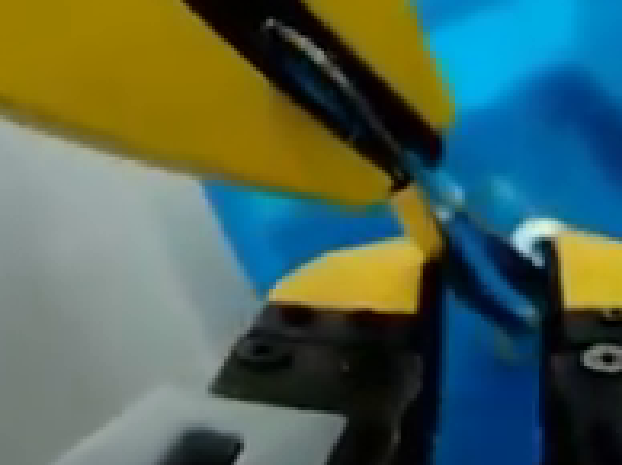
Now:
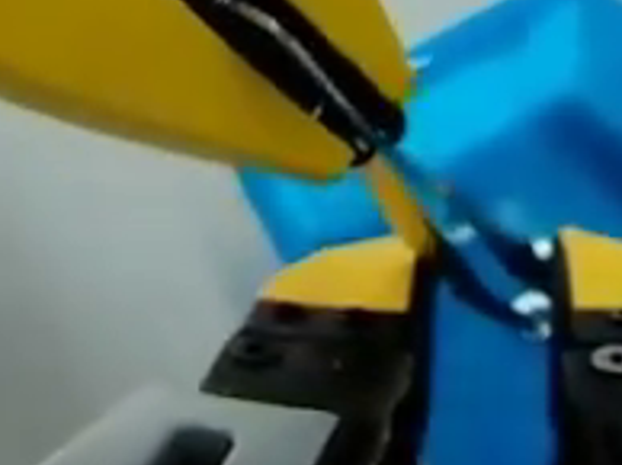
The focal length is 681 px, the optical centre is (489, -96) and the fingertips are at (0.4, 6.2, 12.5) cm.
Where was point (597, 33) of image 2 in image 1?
out of view
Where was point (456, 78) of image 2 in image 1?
[441, 35]
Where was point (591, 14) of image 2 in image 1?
out of view
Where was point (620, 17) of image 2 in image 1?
out of view
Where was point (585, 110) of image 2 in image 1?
[584, 80]
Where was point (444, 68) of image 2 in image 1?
[426, 23]
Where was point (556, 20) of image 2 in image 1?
out of view
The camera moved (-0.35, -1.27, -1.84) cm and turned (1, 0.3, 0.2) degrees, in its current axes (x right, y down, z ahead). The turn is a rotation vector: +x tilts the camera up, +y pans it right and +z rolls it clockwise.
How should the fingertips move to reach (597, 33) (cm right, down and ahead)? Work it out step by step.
Match in image 1: out of view, so can't triangulate
Depth by eye: about 21.2 cm
Right of the camera: about 3.5 cm
Down from the camera: about 4.1 cm
Offset = (right, down, depth) - fingertips = (3.5, 4.1, 21.2) - (0.4, 6.2, 12.5) = (3.1, -2.1, 8.7) cm
Would the fingertips close on that exact spot? no
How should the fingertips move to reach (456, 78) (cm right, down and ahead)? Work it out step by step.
Match in image 1: (441, 35)
Lens distortion: too large to triangulate
Depth by eye: about 20.2 cm
Right of the camera = (x - centre x) * depth / focal length = (456 - 489) * 20.2 / 681 = -1.0 cm
Down from the camera = (y - centre y) * depth / focal length = (78 - (-96)) * 20.2 / 681 = 5.2 cm
Offset = (right, down, depth) - fingertips = (-1.0, 5.2, 20.2) - (0.4, 6.2, 12.5) = (-1.4, -1.0, 7.7) cm
Would the fingertips close on that exact spot? no
